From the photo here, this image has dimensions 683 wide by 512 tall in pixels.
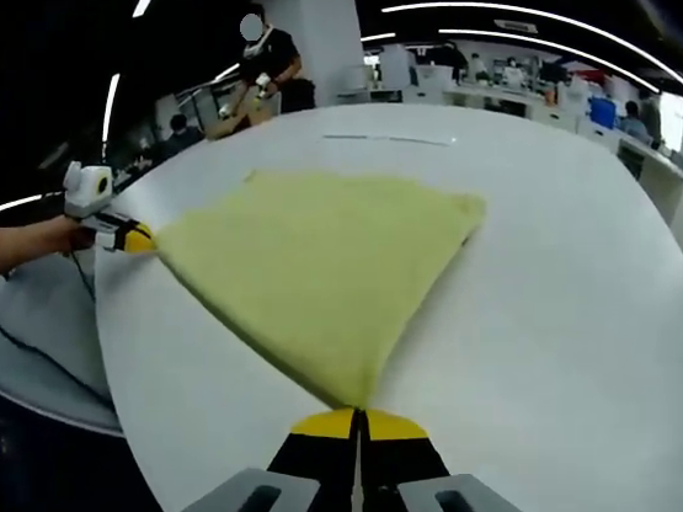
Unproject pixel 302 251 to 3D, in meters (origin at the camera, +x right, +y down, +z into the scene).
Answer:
(-0.033, -0.004, 0.220)

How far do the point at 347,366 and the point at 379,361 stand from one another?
17 millimetres

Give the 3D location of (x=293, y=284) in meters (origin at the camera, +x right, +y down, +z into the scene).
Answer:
(-0.036, 0.021, 0.190)

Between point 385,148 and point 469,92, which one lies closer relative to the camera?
point 385,148

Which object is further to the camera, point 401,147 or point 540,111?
point 540,111

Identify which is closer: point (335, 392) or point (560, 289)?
point (335, 392)

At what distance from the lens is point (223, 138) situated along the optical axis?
1.197m

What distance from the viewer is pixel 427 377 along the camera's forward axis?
0.121 meters

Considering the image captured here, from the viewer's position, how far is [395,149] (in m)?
0.421

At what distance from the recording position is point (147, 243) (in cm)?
29.2

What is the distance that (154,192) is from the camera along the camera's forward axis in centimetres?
67.1

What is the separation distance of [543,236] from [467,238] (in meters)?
0.082

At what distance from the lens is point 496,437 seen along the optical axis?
0.281 feet

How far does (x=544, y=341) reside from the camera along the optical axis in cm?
11.7

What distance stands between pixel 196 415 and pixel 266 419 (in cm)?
5.1

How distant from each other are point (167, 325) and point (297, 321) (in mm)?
129

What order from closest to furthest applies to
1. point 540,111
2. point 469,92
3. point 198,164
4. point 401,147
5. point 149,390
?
point 149,390, point 401,147, point 198,164, point 540,111, point 469,92

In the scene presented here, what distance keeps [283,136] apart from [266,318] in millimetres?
708

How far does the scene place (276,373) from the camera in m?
0.139

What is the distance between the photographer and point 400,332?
0.142 meters

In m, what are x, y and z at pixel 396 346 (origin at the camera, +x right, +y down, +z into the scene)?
(0.032, 0.051, 0.140)

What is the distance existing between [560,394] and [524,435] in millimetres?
34

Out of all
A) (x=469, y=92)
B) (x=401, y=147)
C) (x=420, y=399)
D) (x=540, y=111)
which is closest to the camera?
(x=420, y=399)
